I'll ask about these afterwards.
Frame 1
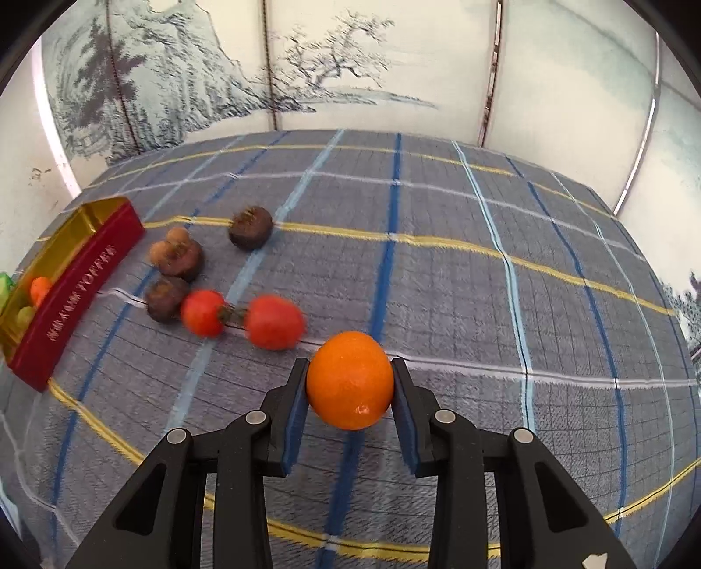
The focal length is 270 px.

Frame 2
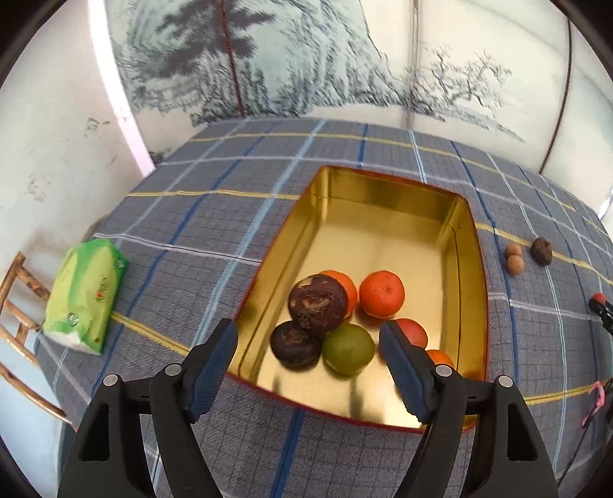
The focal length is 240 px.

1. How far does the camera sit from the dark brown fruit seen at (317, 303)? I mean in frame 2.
Approx. 14.9 cm
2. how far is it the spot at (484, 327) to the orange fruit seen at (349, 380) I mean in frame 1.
Approx. 11.5 cm
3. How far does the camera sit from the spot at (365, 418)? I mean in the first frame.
Approx. 9.7 cm
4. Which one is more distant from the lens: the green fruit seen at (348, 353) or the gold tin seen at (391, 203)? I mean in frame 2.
The gold tin
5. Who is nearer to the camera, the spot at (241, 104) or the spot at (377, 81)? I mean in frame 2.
The spot at (377, 81)
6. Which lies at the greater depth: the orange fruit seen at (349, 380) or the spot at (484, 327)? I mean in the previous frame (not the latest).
The spot at (484, 327)
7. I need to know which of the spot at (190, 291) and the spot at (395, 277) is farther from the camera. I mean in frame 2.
The spot at (190, 291)
